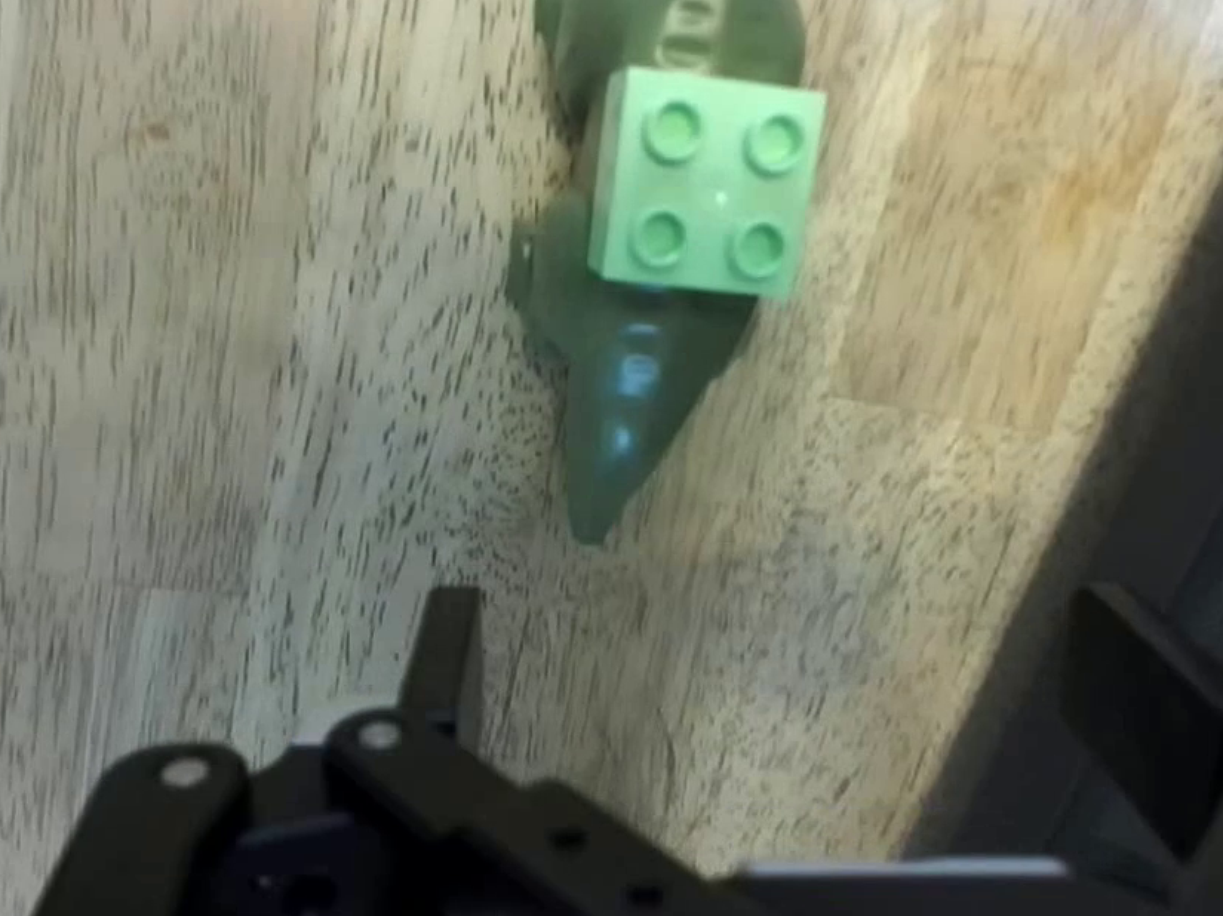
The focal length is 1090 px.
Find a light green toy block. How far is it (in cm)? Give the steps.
Location: (709, 140)
Edges: (692, 287), (717, 77)
Size in the image = √((717 - 692)² + (287 - 77)²) = 211 px
True size ≈ 3.2 cm
Distance = focal length × true size / size in the image = 1090 × 3.2 / 211 = 16.5 cm
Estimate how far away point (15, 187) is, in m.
0.216
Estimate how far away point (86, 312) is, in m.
0.227
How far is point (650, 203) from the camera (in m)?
0.168
